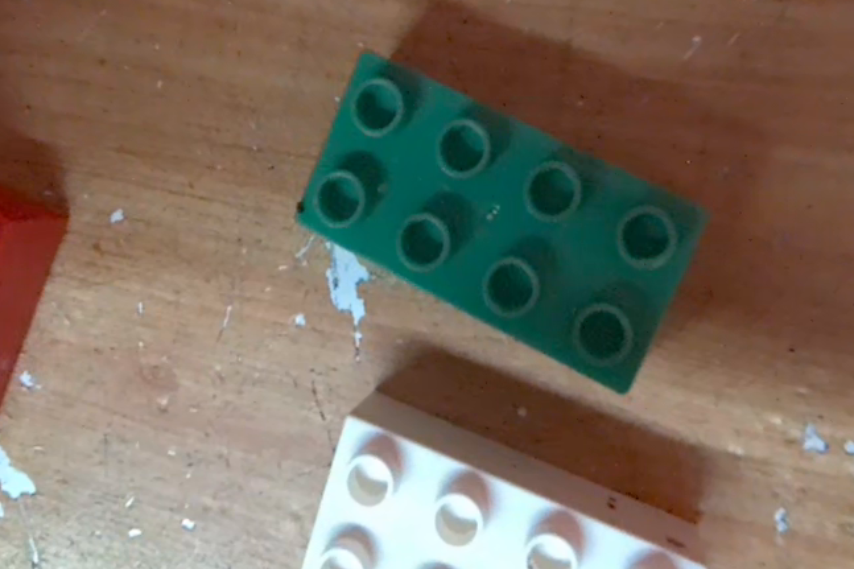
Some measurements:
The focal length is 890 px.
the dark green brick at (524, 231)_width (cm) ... 3.1
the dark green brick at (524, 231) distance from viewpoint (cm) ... 15.0
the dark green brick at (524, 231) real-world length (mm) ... 63
